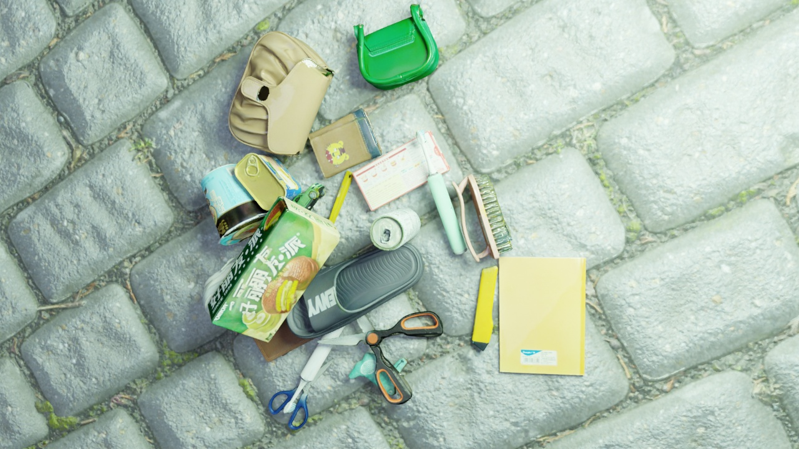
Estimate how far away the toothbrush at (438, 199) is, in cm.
96.5
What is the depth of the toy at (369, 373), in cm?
104.9
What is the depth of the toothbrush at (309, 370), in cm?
106.7
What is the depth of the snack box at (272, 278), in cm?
97.8
